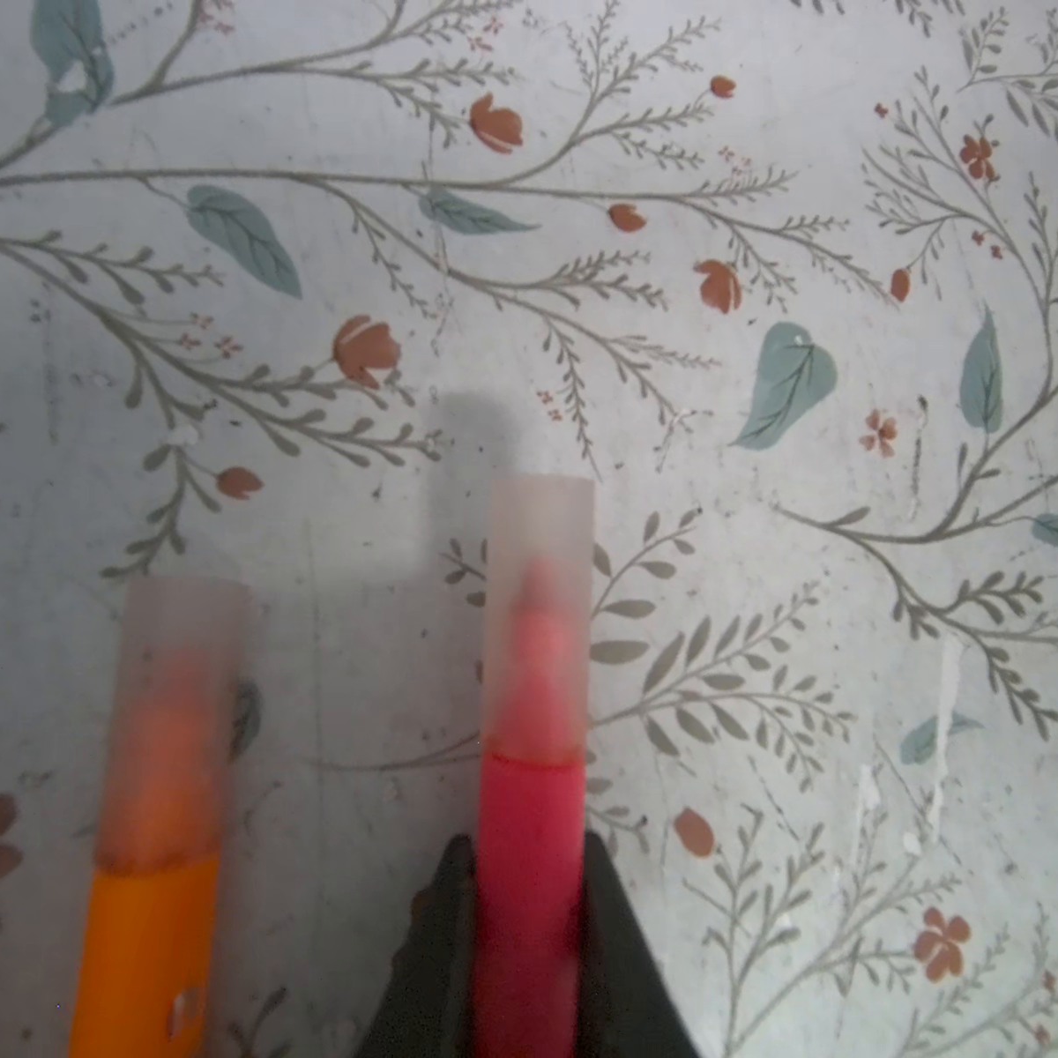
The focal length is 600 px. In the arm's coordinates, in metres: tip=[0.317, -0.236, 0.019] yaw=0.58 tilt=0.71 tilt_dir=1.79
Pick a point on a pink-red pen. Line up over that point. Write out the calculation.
Pink-red pen: pixel (530, 880)
Spot straight below the gripper: (520, 863)
Error right in the image ≈ -0.004 m
Error up in the image ≈ 0.004 m
Image right, in the arm's axes = (cos(yaw), sin(yaw)) = (cos(0.58), sin(0.58)) = (0.836, 0.548)
Image up, in the arm's axes = (-sin(yaw), cos(yaw)) = (-0.548, 0.836)
Move = error right × image right + error up × image up = -0.004 × (0.836, 0.548) + 0.004 × (-0.548, 0.836) = (-0.006, 0.001) m
Target = tip + move = (0.317, -0.236) + (-0.006, 0.001) = (0.311, -0.235) m
Length of the move = √((-0.006)² + 0.001²) = 0.006 m
Lined up before moving (within 0.02 m)? 0.006 < 0.02, so yes
